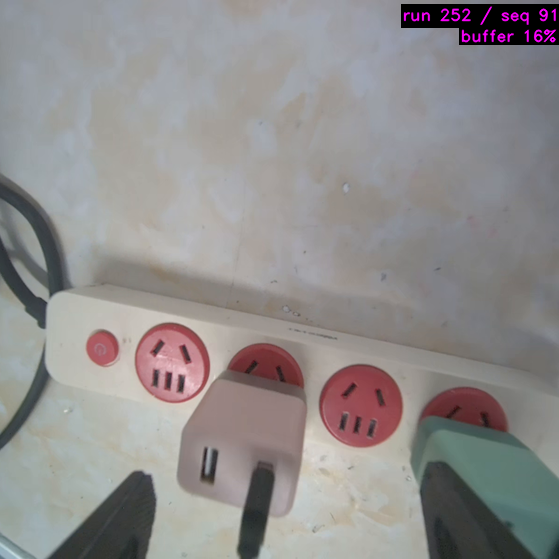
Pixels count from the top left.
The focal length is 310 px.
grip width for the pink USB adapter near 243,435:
4.0 centimeters
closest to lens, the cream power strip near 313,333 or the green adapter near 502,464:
The green adapter
